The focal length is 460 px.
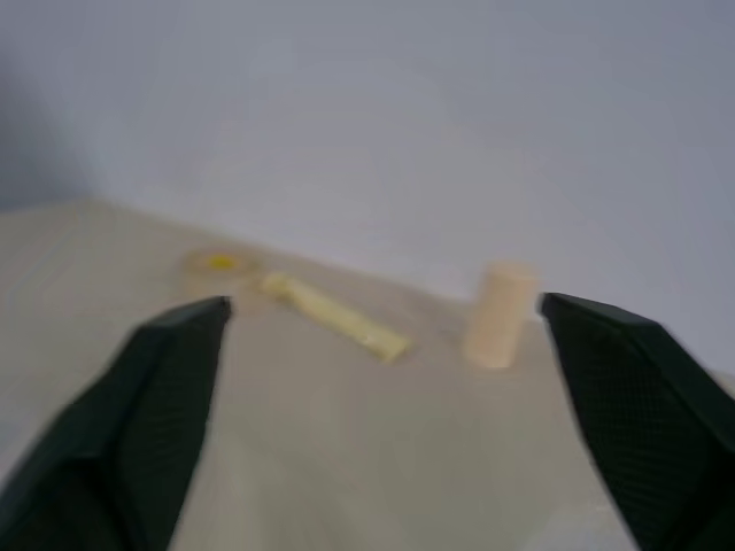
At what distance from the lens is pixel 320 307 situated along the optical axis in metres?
0.577

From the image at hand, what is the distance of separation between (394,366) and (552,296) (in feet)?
1.294

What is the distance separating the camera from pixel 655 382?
6.5 cm

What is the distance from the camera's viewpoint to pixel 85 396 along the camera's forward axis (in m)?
0.060

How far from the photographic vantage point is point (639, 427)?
0.068 meters

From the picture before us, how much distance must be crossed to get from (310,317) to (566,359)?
48.4 centimetres

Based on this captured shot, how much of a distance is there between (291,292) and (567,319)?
1.728 feet

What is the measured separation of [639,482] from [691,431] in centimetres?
1.4

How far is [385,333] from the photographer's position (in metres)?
0.543

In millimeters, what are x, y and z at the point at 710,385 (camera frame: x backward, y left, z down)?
(-62, -48, 16)

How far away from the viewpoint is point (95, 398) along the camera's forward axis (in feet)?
0.196

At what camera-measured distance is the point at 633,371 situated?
2.72 inches

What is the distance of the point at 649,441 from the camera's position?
66 mm

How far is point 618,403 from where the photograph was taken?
7.3 centimetres

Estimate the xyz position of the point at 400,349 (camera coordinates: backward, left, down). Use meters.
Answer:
(-0.514, -0.045, 0.086)

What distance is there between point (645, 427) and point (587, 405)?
0.016 m

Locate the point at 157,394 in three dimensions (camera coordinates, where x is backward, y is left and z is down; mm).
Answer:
(-65, 29, 17)
